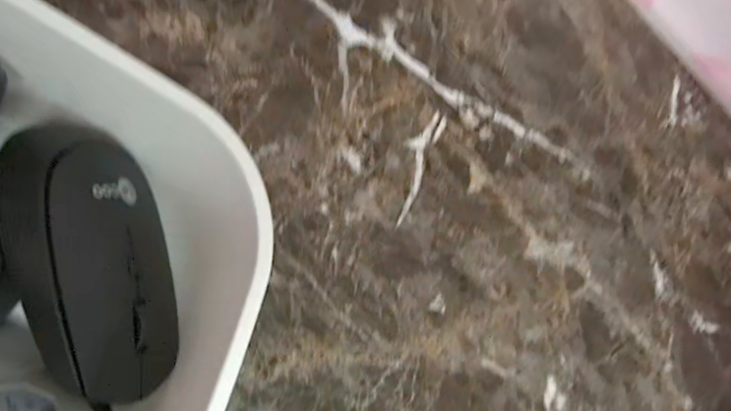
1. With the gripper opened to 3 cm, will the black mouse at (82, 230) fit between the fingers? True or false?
False
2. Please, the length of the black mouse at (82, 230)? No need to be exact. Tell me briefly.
It's 10 cm long.
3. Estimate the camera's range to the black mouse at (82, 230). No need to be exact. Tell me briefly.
It's roughly 23 cm from the lens.
